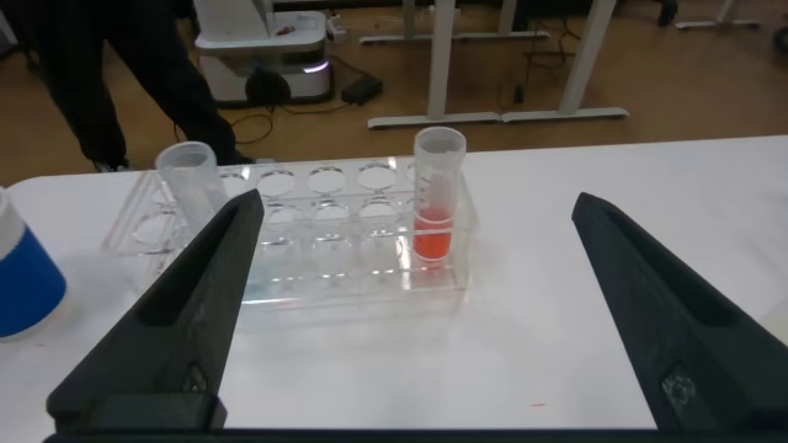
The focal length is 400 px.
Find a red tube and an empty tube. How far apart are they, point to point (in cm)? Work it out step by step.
Red tube: at (437, 202), depth ≈ 24.9 cm
Empty tube: at (186, 172), depth ≈ 21.9 cm
Difference in the image plane ≈ 14.3 cm
Depth difference = 24.9 - 21.9 = 3.0 cm
Distance = sqrt(difference in the image plane^2 + depth difference^2) = sqrt(14.3^2 + 3.0^2) = 14.6 cm
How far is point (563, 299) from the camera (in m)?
0.295
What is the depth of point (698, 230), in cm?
34.3
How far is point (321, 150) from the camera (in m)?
1.634
